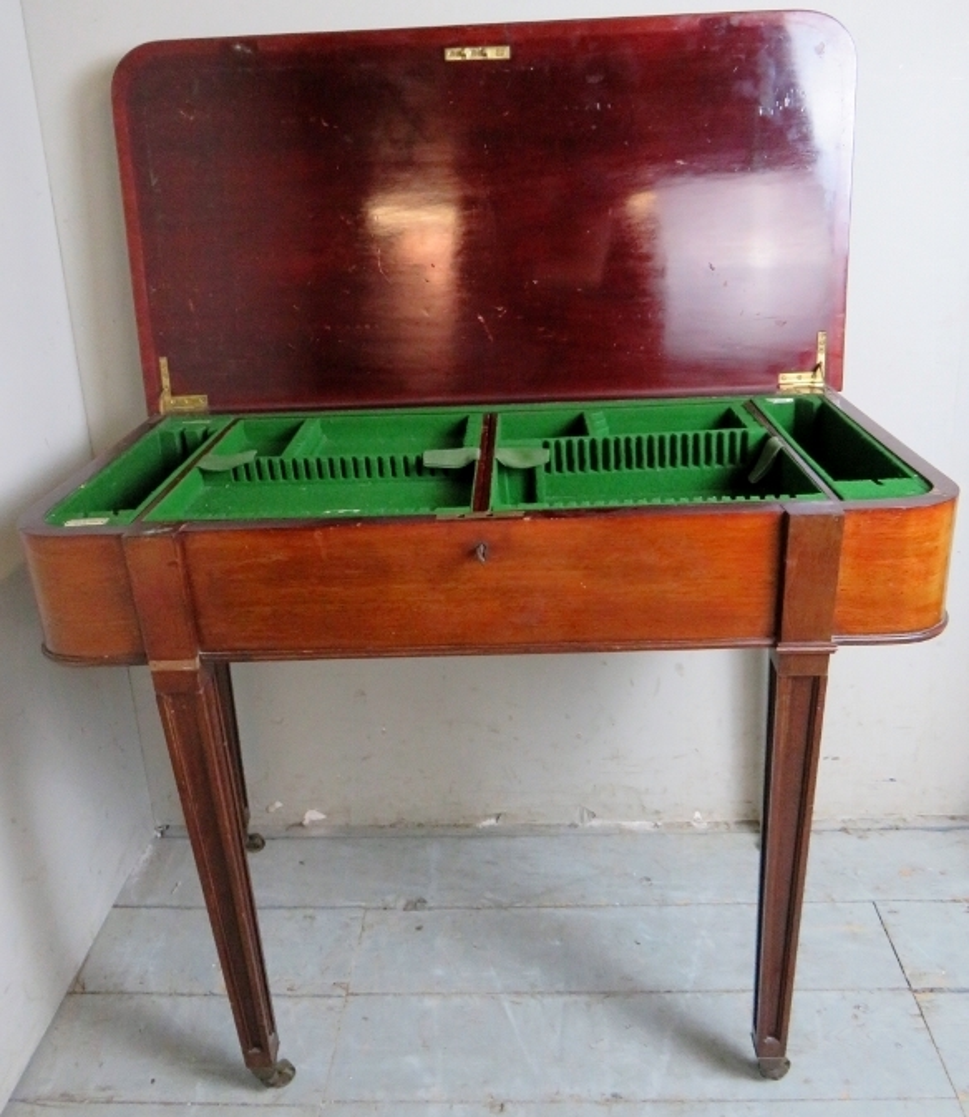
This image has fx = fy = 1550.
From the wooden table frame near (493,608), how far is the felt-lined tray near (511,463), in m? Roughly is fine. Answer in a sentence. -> It comes to 0.2 meters.
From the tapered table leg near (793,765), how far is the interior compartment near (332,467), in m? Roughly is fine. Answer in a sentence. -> It comes to 0.7 meters.
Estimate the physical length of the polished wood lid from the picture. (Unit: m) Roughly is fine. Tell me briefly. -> Estimated 0.9 meters.
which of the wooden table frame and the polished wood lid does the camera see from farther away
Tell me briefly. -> Farther: the polished wood lid
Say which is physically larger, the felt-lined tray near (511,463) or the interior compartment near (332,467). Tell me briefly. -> The felt-lined tray, I'd say.
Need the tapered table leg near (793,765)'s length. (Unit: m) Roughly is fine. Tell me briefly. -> Maybe 0.6 meters.
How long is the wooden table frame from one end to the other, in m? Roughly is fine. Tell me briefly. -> around 1.0 meters
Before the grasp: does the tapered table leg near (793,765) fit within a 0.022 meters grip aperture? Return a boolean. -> False
